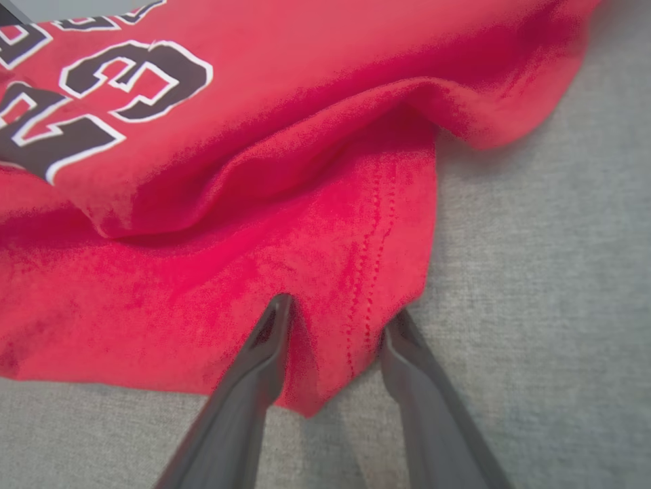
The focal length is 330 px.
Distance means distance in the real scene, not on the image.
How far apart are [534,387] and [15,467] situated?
220 mm

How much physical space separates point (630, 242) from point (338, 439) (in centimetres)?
9.0

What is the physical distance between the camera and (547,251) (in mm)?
86

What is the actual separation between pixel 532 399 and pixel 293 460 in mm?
66

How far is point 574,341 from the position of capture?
0.246 feet

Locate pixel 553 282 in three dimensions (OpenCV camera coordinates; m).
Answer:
(0.057, 0.010, 0.082)

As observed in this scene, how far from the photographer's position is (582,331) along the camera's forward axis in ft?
0.25

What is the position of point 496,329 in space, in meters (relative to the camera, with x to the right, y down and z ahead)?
(0.044, 0.022, 0.083)

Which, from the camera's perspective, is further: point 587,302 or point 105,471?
point 105,471

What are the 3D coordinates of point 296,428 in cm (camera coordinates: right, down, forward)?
(-0.9, 5.4, 9.5)

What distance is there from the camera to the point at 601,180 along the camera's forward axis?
0.09 m

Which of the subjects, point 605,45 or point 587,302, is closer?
point 587,302

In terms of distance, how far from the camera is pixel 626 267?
77mm

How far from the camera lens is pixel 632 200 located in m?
0.08

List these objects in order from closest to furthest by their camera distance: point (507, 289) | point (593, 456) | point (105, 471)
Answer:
1. point (593, 456)
2. point (507, 289)
3. point (105, 471)

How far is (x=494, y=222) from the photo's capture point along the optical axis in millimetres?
95

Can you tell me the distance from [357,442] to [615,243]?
0.08m

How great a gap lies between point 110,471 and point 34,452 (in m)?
0.06

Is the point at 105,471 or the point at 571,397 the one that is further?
the point at 105,471

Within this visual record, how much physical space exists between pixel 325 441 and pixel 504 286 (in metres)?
0.07

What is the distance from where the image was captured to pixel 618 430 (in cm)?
6.5

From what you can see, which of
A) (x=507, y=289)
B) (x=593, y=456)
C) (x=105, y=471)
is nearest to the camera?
(x=593, y=456)

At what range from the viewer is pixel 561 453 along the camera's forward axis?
0.07 metres
